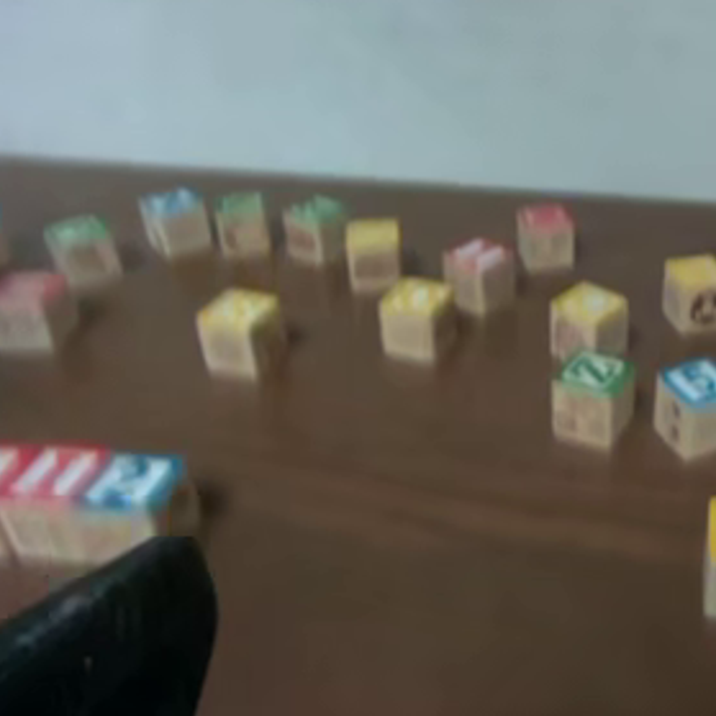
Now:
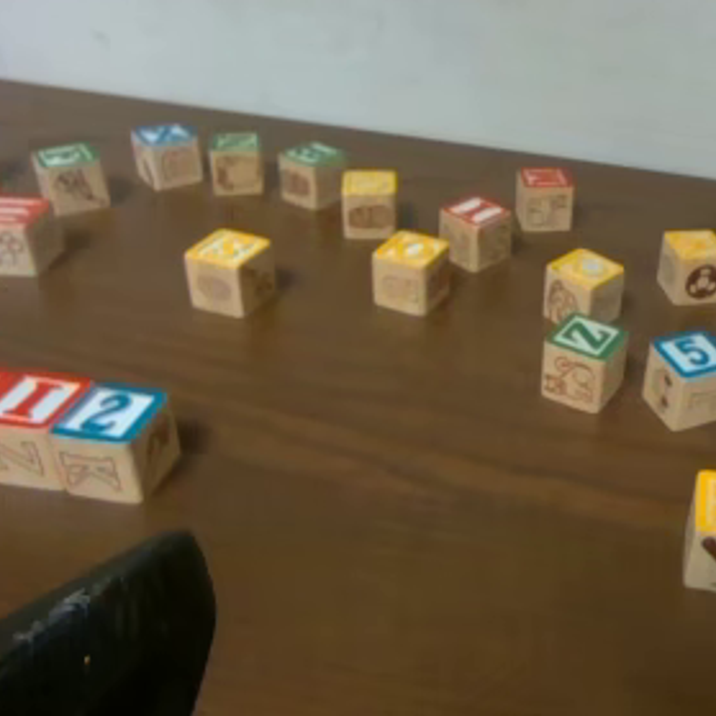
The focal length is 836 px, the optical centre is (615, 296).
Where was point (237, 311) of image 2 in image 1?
[250, 371]
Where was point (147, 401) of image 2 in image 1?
[165, 466]
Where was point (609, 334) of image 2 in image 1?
[615, 368]
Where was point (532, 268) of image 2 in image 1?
[537, 306]
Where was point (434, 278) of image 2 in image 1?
[441, 324]
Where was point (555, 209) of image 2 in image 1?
[557, 245]
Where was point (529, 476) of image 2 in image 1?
[545, 515]
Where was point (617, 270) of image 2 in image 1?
[620, 303]
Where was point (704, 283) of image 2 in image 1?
[708, 309]
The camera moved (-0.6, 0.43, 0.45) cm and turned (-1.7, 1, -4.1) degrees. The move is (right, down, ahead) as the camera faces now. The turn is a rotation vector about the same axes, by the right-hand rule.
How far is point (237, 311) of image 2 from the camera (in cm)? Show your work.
In image 1: (250, 371)
Lens distortion: small
Corrected for the turn = (250, 371) rotated by (1.7, -1, 4.1) degrees = (230, 320)
Disparity in y = 320 - 311 = 9 px, too small to triangulate
Depth by eye: about 40.6 cm
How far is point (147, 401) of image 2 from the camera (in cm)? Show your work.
In image 1: (165, 466)
Lens distortion: small
Corrected for the turn = (165, 466) rotated by (1.7, -1, 4.1) degrees = (138, 409)
Disparity in x = 138 - 147 = -9 px, too small to triangulate
Depth by eye: about 30.6 cm
